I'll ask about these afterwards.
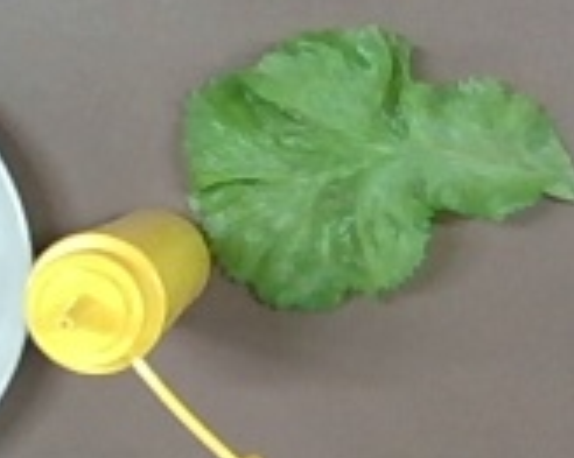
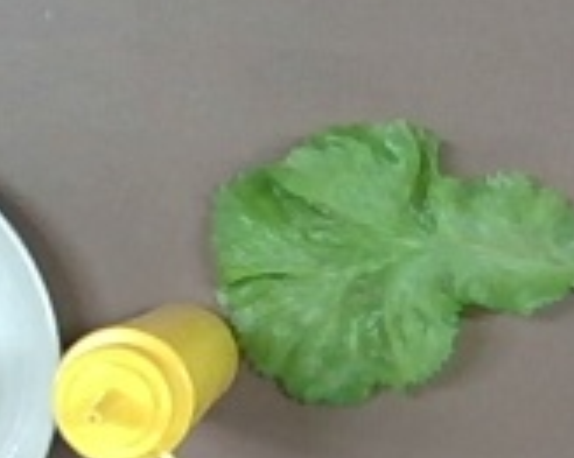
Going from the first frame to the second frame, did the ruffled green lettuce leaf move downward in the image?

yes

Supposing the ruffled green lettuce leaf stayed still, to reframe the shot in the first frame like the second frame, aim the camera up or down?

up

